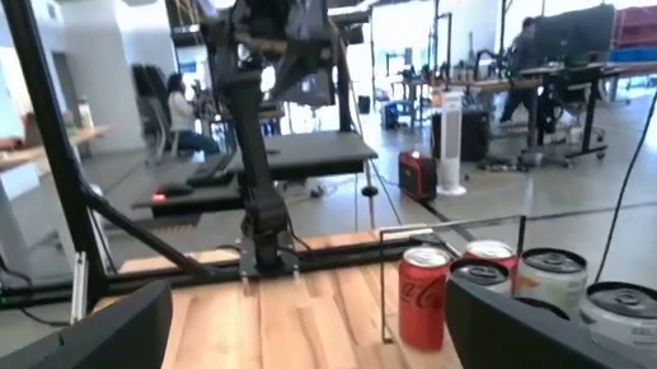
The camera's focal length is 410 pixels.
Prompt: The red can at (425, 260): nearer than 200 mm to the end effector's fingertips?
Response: No

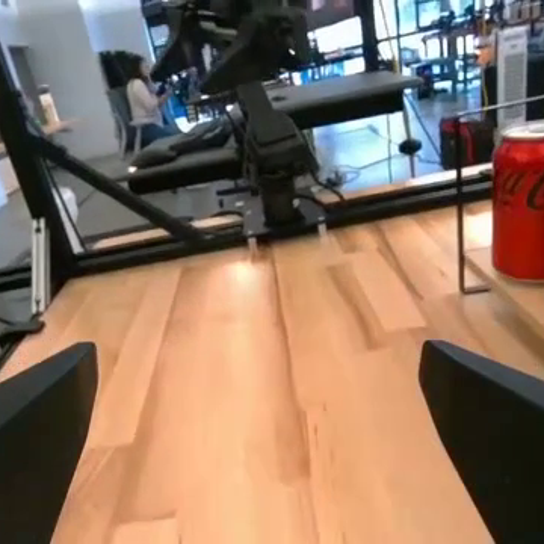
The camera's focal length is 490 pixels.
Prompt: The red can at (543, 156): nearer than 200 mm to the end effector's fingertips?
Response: No

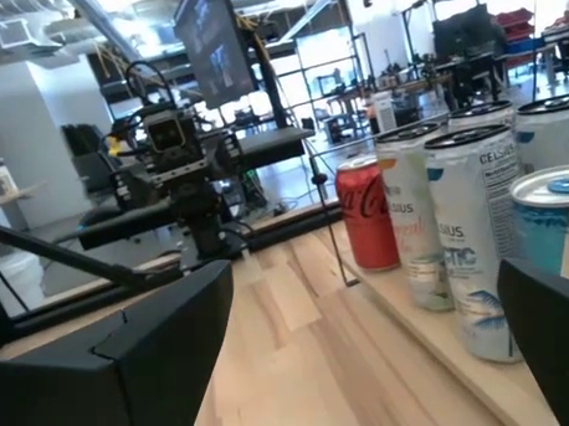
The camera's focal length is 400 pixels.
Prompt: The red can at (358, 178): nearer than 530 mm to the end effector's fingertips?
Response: Yes

